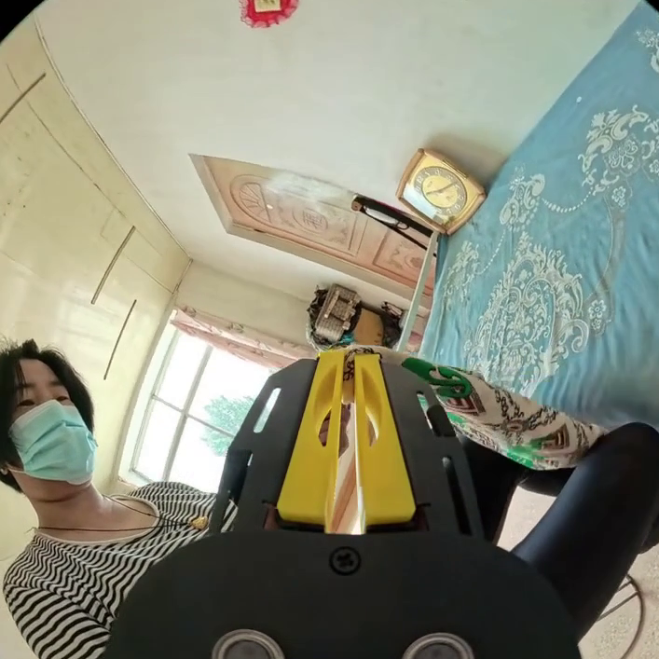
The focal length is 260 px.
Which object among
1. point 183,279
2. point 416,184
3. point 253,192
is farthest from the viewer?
point 183,279

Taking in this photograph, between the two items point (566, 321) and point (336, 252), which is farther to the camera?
point (336, 252)

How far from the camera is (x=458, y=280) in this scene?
1001 millimetres

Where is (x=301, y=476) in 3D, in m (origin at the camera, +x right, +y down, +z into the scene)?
(-0.008, 0.040, 0.064)

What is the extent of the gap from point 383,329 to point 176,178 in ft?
7.896

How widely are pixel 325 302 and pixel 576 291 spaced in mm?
2311

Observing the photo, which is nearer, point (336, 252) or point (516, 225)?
point (516, 225)

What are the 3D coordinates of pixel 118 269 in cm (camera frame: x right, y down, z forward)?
(-223.5, -68.5, 224.4)

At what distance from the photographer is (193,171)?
166.2 cm

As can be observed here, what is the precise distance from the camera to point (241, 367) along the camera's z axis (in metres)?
3.386

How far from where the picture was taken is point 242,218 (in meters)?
2.308

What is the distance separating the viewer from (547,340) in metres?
0.405

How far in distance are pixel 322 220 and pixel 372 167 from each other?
2.586 ft

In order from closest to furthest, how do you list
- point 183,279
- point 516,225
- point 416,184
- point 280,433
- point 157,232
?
point 280,433 → point 516,225 → point 416,184 → point 157,232 → point 183,279

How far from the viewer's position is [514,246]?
64.1cm

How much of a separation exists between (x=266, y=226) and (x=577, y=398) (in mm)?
2483

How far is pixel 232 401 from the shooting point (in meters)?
3.328

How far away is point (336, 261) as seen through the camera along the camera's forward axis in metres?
2.417

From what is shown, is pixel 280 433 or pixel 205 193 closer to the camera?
pixel 280 433

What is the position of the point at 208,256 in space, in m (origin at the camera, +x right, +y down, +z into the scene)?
(-1.595, -0.976, 3.205)

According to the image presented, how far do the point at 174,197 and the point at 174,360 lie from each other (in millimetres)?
2319

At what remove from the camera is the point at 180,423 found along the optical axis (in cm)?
326.0

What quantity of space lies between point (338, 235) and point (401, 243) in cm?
51.8
